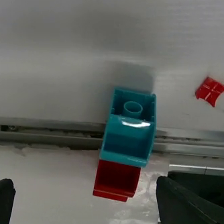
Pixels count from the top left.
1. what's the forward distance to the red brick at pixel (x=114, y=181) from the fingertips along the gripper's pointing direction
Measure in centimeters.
3.1 centimeters
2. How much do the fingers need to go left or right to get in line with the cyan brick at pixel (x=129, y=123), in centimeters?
2.9 centimeters right
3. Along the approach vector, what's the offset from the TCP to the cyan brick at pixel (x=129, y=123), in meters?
0.045 meters
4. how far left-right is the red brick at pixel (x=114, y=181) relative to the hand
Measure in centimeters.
2.1 centimeters right
